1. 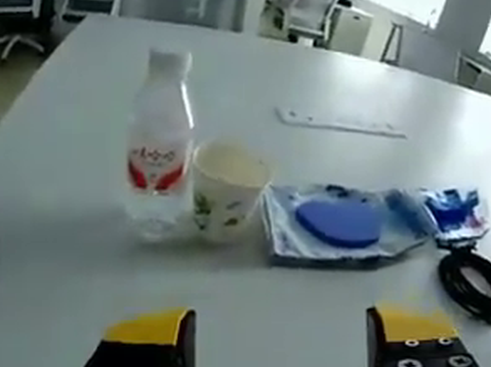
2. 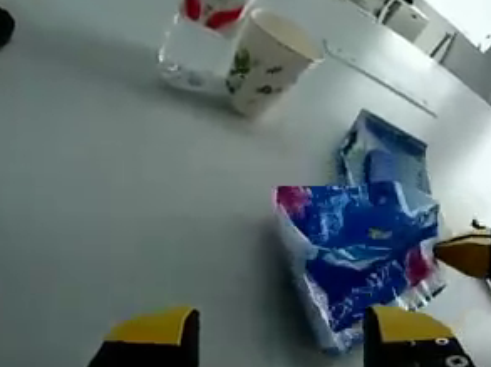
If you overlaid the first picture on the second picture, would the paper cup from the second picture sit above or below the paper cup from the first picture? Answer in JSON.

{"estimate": "above"}

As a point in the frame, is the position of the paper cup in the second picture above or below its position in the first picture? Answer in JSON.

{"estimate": "above"}

